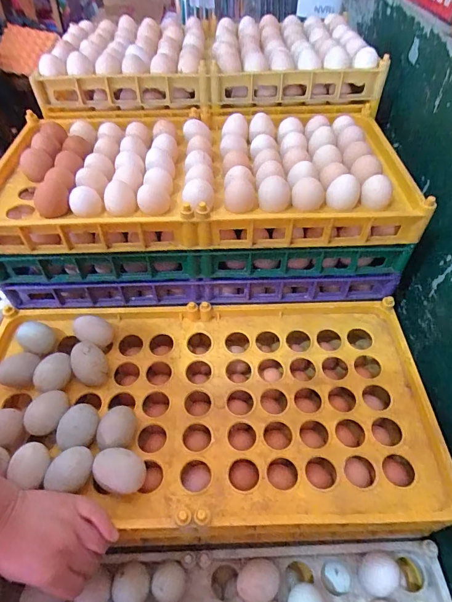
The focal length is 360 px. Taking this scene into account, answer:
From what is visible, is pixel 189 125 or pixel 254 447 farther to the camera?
pixel 189 125

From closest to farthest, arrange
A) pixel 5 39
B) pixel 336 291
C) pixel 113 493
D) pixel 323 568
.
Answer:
1. pixel 113 493
2. pixel 323 568
3. pixel 336 291
4. pixel 5 39

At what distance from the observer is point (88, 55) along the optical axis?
0.608 metres

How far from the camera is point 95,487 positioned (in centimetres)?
41.2

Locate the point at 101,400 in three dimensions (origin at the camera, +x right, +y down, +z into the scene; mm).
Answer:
(-170, 135, 493)

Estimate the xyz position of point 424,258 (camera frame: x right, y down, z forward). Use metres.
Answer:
(0.308, -0.066, 0.563)

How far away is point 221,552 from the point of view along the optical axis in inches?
17.95

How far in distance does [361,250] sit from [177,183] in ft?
0.922

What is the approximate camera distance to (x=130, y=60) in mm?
597

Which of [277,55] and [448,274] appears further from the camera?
[277,55]

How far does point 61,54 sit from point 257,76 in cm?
32.8

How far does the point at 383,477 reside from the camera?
1.405 feet

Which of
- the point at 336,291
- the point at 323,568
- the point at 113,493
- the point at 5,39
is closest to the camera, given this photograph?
the point at 113,493

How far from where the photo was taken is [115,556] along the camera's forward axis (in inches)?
17.71

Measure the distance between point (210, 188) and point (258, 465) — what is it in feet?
1.158

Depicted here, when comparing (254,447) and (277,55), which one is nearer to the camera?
(254,447)

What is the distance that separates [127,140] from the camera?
54.0 centimetres

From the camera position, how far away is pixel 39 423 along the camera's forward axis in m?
0.436

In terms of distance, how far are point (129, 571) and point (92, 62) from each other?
732 millimetres

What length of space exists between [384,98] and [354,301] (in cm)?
39.3

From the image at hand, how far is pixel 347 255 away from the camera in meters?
0.495

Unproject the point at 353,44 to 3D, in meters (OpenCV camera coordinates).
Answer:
(0.220, -0.443, 0.626)

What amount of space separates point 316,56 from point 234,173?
0.327 m
